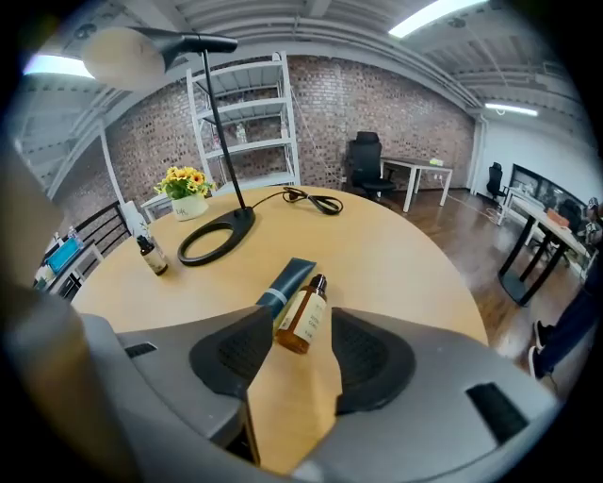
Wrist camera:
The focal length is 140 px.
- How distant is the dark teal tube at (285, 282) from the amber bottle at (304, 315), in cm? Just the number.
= 5.2
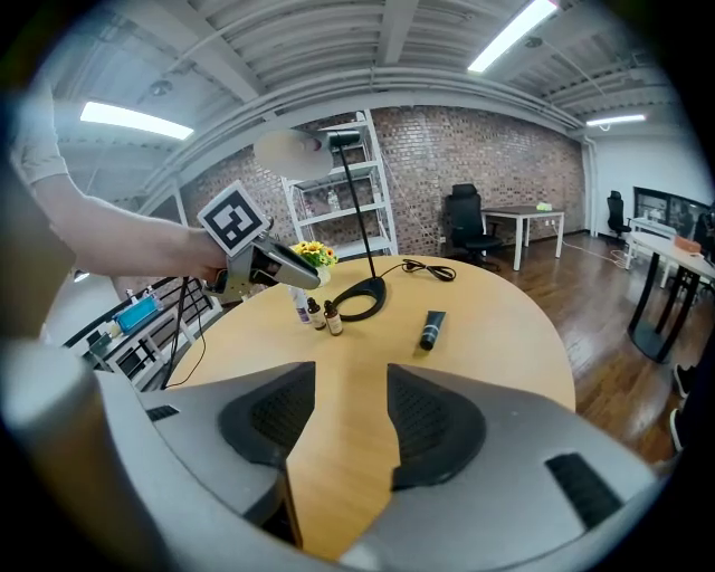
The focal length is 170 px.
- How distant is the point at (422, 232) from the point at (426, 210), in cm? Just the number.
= 33.0
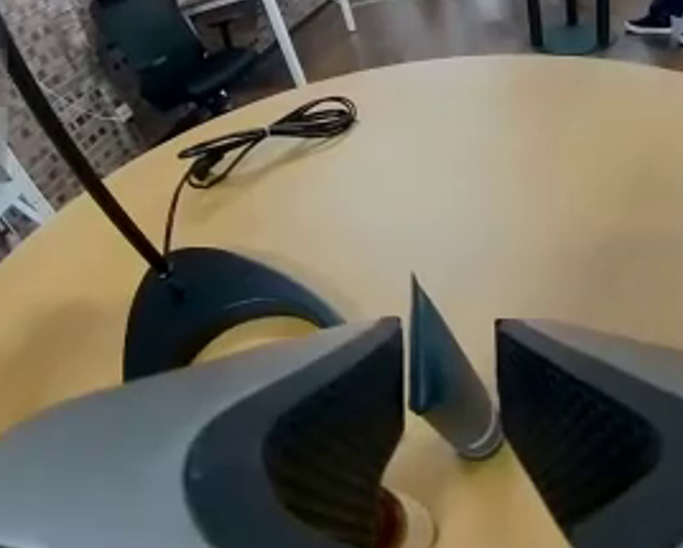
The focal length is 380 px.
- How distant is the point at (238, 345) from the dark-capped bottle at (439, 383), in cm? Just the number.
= 18.2
